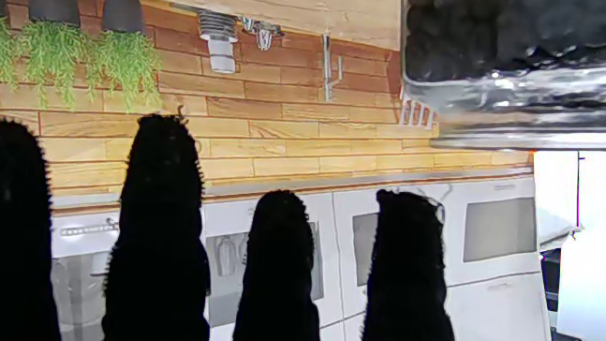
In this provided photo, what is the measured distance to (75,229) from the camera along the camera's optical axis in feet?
1.761

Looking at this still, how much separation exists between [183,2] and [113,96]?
0.148 m

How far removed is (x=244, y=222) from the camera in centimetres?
70.4

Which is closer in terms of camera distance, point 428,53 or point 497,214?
point 428,53

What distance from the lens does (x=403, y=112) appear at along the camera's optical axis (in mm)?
968

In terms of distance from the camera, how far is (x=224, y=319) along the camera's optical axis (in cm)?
67.4

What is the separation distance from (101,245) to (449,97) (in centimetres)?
47.7

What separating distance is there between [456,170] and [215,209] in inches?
22.03

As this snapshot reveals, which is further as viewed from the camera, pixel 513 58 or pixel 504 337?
pixel 504 337

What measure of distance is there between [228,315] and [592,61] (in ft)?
1.955

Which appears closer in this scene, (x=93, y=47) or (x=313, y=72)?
(x=93, y=47)

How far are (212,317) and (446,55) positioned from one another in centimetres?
55.7

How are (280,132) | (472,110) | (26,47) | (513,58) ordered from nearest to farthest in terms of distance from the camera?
(513,58) → (472,110) → (26,47) → (280,132)

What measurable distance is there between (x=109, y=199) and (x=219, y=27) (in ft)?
0.945

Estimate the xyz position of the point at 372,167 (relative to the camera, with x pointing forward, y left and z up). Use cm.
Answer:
(91.7, -11.6, 0.5)

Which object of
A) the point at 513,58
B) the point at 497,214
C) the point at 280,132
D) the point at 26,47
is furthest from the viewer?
the point at 497,214

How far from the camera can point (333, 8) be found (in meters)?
0.551

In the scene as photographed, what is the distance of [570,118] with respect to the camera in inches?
6.73

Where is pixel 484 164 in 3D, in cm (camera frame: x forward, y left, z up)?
(109.4, -36.0, 1.1)

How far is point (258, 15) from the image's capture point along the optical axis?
566mm

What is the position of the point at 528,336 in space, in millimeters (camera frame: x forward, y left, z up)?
(1172, -480, -361)

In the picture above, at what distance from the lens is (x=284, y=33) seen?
78.2 cm

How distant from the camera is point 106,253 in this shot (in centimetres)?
56.1
